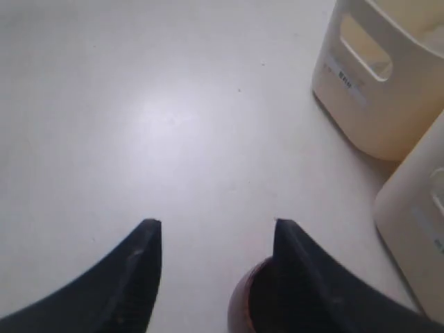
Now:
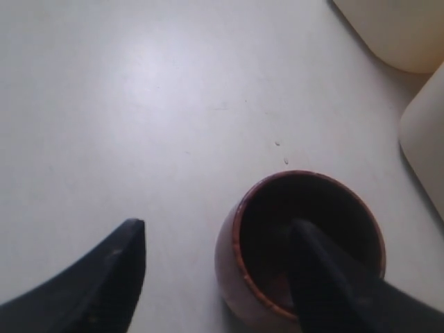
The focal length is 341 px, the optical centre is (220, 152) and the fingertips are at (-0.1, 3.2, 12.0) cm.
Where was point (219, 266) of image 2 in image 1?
[232, 325]
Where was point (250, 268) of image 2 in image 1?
[258, 330]
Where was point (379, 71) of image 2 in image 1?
[357, 158]
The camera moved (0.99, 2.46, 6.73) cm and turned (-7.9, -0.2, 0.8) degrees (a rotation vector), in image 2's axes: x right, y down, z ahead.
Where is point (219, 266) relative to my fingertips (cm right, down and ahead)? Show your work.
Match in image 1: (232, 325)
Lens distortion: small
Corrected for the turn = (232, 325) rotated by (7.9, 0.2, -0.8) degrees = (234, 269)
Disparity in x = 234 − 219 = 15 px
Pixels from centre = 234 − 220 = 14 px
Depth = (focal length × move right − pixels from centre × move ahead) ÷ disparity = (341 × 0.99 − 14 × 6.73) ÷ 15 = (337.59 − 94.22) ÷ 15 = 243.37 ÷ 15 = 16.2 cm
Right of the camera = (x − centre x) × depth ÷ focal length = (219 − 220) × 16.2 ÷ 341 = 0.0 cm
Down from the camera = (y − centre y) × depth ÷ focal length = (266 − 152) × 16.2 ÷ 341 = 5.4 cm
Offset = (right, down, depth) − fingertips = (0.0, 5.4, 16.2) − (-0.1, 3.2, 12.0) = (0.1, 2.2, 4.2) cm
Would closing now pinch that exact spot? no
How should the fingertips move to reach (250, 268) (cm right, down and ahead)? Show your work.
Match in image 1: (258, 330)
Lens distortion: small
Corrected for the turn = (258, 330) rotated by (7.9, 0.2, -0.8) degrees = (259, 273)
Disparity in x = 259 − 250 = 9 px, too small to triangulate
Estimated depth ≈ 19.9 cm
Right of the camera = (x − centre x) × depth ÷ focal length = (250 − 220) × 19.9 ÷ 341 = 1.8 cm
Down from the camera = (y − centre y) × depth ÷ focal length = (268 − 152) × 19.9 ÷ 341 = 6.8 cm
Offset = (right, down, depth) − fingertips = (1.8, 6.8, 19.9) − (-0.1, 3.2, 12.0) = (1.9, 3.6, 7.9) cm
Would closing now pinch that exact spot? no
